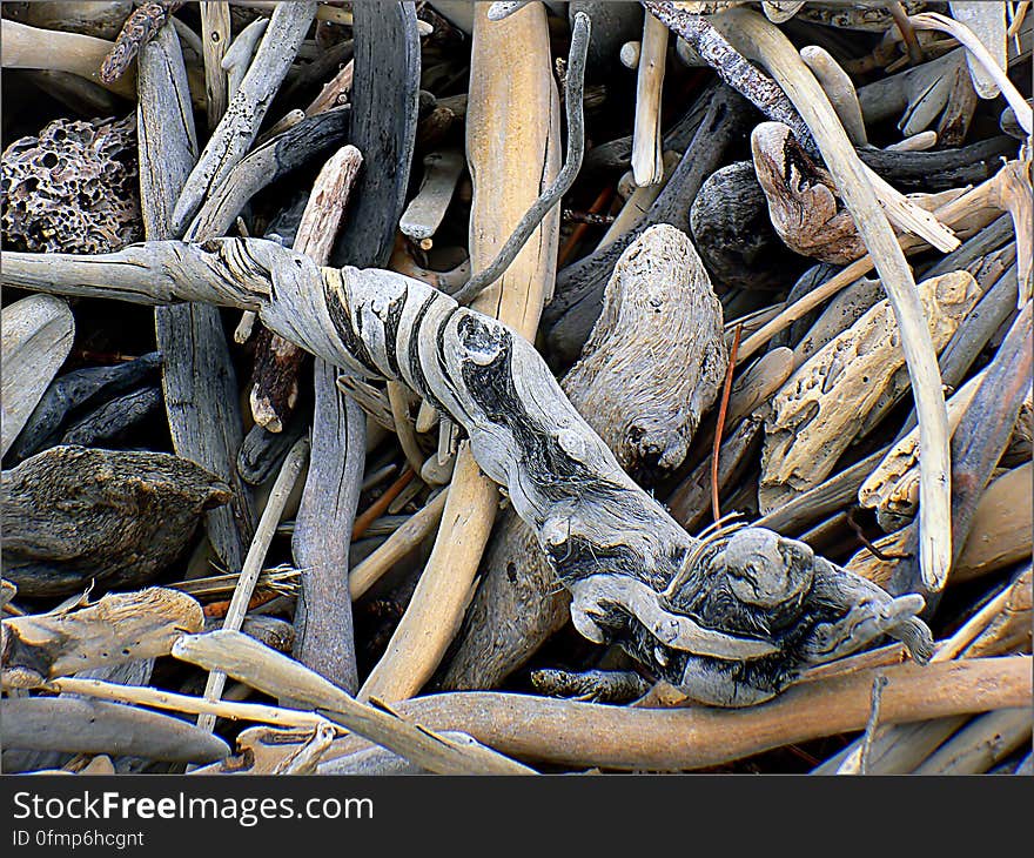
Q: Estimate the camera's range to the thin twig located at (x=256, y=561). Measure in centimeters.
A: 67.3 cm.
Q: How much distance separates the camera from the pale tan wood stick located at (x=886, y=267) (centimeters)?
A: 63.4 cm from the camera.
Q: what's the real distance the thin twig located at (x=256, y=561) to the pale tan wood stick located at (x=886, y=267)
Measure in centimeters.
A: 30.8 cm or so.
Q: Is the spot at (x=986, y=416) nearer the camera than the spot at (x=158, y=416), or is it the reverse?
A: The spot at (x=986, y=416), I think.
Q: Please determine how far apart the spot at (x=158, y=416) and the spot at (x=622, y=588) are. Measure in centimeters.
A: Looks like 26.3 cm.
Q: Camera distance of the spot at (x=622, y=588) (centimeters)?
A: About 59.3 cm from the camera.
